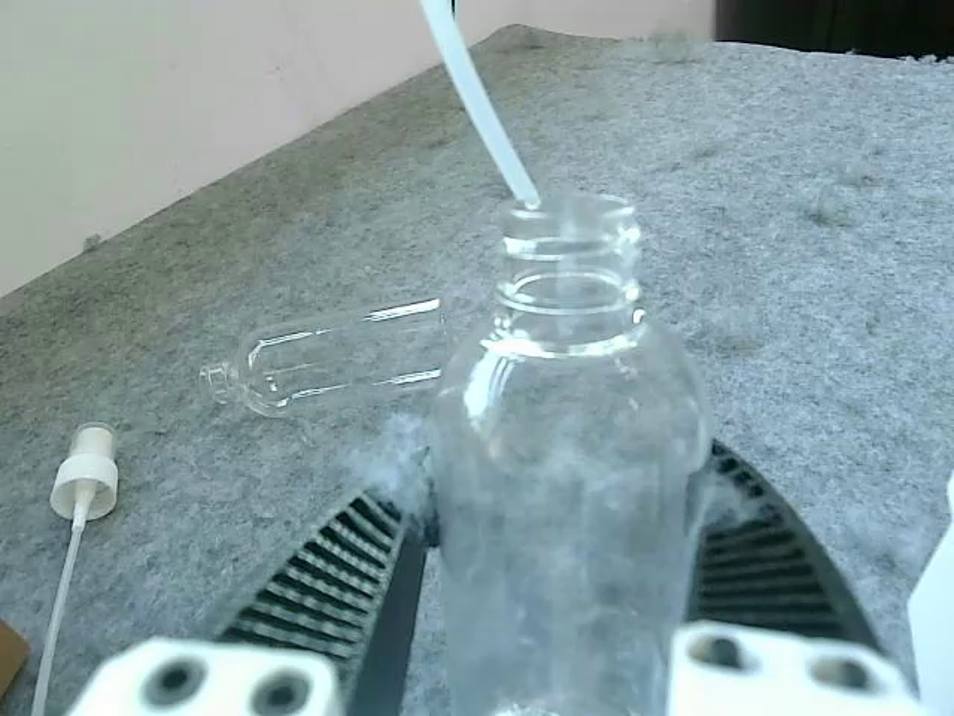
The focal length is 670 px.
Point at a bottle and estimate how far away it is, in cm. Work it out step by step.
Pixel: (292, 366)
Endpoints: (207, 389), (446, 335)
Size in pixels = sqrt((446 - 207)^2 + (389 - 335)^2) = 245 px
True size: about 11.8 cm
Distance from the camera = focal length * true size / size in pixels = 670 * 11.8 / 245 = 32.3 cm
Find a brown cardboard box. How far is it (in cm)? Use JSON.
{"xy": [15, 649], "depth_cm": 22.2}
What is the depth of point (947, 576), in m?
0.20
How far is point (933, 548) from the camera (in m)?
0.21
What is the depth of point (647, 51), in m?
0.59
